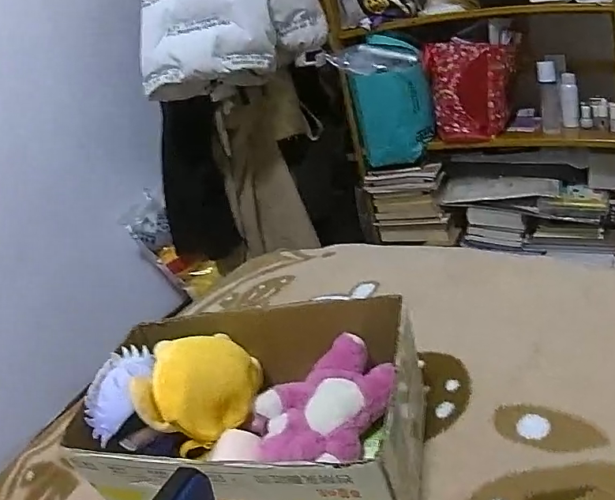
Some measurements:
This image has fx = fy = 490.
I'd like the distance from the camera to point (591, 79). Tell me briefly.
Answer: Point (591, 79) appears at a camera distance of 107.6 cm.
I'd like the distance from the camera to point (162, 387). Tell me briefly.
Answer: Point (162, 387) appears at a camera distance of 32.0 cm.
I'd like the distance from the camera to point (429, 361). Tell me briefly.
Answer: Point (429, 361) appears at a camera distance of 42.9 cm.
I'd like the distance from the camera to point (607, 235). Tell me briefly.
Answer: Point (607, 235) appears at a camera distance of 105.9 cm.
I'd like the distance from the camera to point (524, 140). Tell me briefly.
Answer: Point (524, 140) appears at a camera distance of 105.3 cm.
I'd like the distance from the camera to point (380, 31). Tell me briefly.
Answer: Point (380, 31) appears at a camera distance of 111.8 cm.
